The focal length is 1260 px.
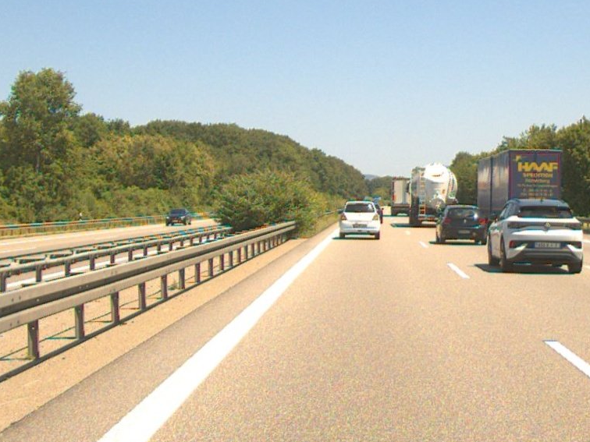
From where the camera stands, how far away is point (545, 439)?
8.08 metres

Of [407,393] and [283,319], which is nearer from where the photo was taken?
[407,393]

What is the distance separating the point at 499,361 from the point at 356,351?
5.15ft

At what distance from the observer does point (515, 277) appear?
25.9m

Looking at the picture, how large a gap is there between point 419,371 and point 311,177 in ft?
142

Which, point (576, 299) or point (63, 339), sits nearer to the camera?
point (63, 339)

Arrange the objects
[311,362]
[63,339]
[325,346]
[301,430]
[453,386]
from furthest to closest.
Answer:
[63,339], [325,346], [311,362], [453,386], [301,430]

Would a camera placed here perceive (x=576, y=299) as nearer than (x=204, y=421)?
No

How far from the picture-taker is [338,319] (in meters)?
16.6

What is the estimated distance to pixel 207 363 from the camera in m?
12.0

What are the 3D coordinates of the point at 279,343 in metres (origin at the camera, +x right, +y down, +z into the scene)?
(-0.16, 1.26, 13.68)

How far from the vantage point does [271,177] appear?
5150 cm

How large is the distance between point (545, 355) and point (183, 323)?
5107mm

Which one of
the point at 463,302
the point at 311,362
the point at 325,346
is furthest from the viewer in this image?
the point at 463,302

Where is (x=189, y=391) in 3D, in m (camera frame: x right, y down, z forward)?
(-0.87, 1.35, 10.59)

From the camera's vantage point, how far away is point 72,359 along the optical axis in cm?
1247

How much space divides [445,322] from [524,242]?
1092 centimetres

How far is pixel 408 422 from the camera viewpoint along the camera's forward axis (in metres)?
8.79

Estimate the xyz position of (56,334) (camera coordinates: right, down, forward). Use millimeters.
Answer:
(-2821, 1284, 15309)

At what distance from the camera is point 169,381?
10725mm

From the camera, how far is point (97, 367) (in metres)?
11.8

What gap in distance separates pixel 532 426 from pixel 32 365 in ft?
17.8

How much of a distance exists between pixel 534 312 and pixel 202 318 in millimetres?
4657
